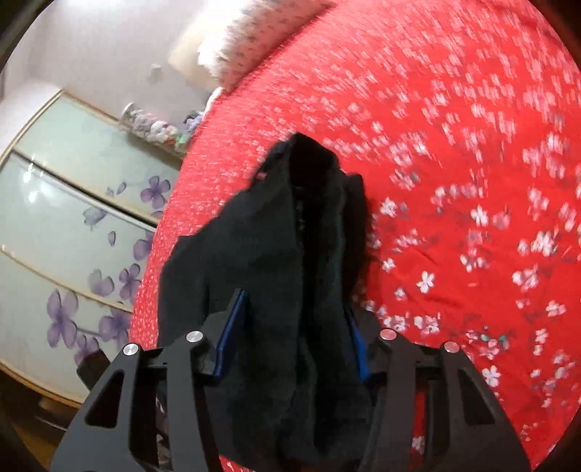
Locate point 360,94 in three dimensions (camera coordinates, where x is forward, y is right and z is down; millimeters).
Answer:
(206, 78, -159)

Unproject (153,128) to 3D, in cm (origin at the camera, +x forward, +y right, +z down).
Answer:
(164.2, -128.1, -101.7)

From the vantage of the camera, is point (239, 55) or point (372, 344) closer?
point (372, 344)

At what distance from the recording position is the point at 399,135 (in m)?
0.15

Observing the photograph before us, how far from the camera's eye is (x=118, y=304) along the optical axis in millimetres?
1285

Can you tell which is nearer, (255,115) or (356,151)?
(356,151)

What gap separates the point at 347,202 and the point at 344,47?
35.7cm

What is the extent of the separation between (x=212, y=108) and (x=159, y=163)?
1176 millimetres

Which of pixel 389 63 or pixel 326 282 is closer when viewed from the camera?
pixel 326 282

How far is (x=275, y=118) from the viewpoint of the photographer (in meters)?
0.35

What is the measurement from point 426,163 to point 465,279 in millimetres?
81

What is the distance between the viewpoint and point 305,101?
293 mm

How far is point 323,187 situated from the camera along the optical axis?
5.81 inches

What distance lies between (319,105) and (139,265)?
184.6cm

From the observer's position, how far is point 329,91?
25.6cm

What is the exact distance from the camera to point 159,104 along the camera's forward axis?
1.57 m

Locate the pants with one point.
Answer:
(275, 275)

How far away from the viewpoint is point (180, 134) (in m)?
1.82
